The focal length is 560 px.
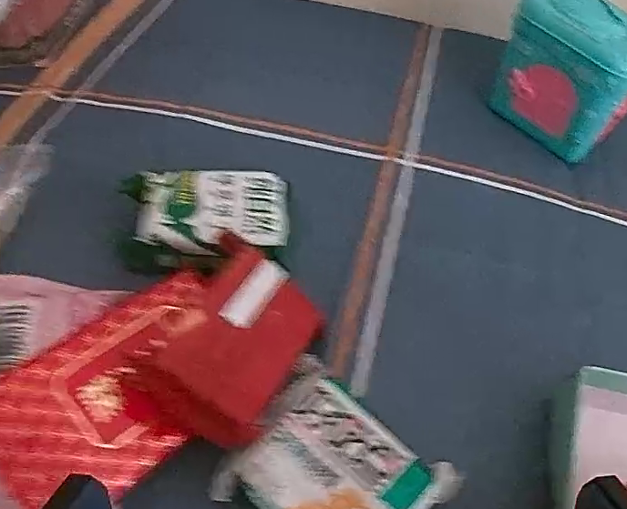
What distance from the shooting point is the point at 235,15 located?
37.7 centimetres

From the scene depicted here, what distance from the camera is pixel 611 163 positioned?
321 millimetres

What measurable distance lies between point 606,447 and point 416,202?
0.490ft

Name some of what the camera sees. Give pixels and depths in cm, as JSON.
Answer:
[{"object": "teal tin", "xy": [580, 70], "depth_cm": 27.0}, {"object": "red packet", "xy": [69, 416], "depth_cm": 16.6}, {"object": "blue plaid tablecloth", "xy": [525, 279], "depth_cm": 25.7}, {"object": "white-orange packet", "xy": [343, 498], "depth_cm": 17.2}, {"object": "red box", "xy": [242, 352], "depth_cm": 18.6}, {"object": "green-white packet", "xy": [206, 216], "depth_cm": 23.6}]

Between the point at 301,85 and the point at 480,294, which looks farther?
the point at 301,85

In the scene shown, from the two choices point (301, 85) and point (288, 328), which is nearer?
point (288, 328)

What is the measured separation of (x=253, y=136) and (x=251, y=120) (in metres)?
0.013

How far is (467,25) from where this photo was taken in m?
0.390

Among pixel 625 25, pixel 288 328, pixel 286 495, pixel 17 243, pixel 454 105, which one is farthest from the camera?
pixel 454 105

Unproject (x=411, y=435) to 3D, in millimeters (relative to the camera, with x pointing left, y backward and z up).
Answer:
(-39, -211, -71)

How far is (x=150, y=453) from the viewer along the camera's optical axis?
175mm

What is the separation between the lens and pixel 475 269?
0.846 ft

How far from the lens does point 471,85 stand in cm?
34.9

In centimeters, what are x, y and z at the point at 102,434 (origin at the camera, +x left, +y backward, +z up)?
(7.0, -16.9, -5.8)

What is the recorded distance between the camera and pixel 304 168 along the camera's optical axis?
286 millimetres

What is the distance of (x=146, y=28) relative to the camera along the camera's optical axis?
0.361m

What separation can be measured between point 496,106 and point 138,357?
0.265 m

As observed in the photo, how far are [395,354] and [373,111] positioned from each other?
6.04 inches
